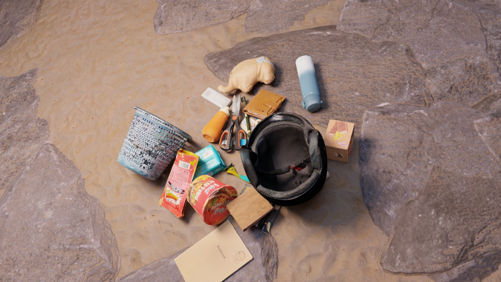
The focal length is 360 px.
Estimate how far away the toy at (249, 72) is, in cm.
135.8
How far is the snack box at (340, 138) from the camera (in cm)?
112.4
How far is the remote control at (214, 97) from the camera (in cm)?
137.7
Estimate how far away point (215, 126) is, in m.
1.264
